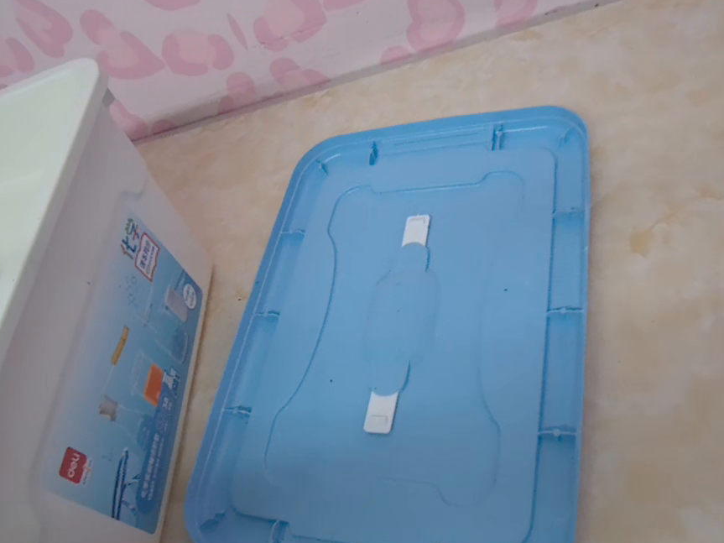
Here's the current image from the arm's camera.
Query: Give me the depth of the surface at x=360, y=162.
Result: Roughly 49.9 cm
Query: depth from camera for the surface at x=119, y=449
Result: Roughly 33.9 cm
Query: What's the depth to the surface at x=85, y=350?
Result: Roughly 32.8 cm
